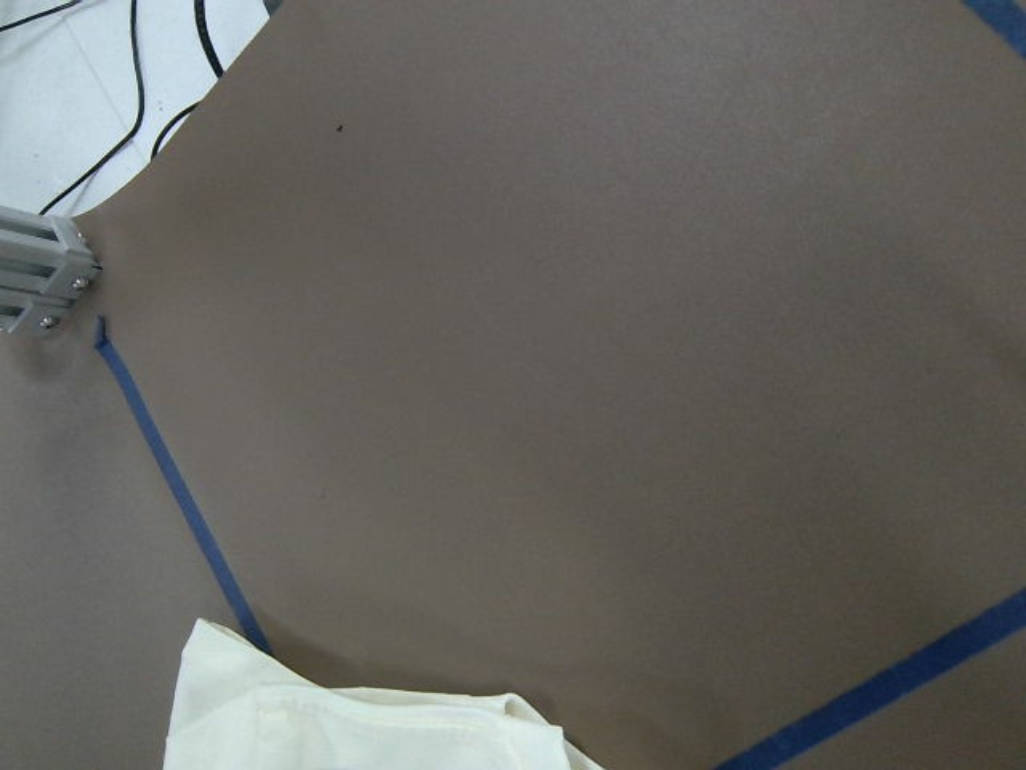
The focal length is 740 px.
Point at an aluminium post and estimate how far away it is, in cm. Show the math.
Position in the image: (42, 281)
Edges: (50, 217), (50, 328)
Size in pixels = 328 - 217 = 111 px
Actual size ~ 6.3 cm
Distance from the camera = focal length * actual size / size in pixels = 740 * 6.3 / 111 = 42.0 cm
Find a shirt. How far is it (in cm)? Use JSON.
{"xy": [353, 721], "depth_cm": 33.4}
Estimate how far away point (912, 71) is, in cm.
25.7
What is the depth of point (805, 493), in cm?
26.4
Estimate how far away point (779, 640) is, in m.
0.265
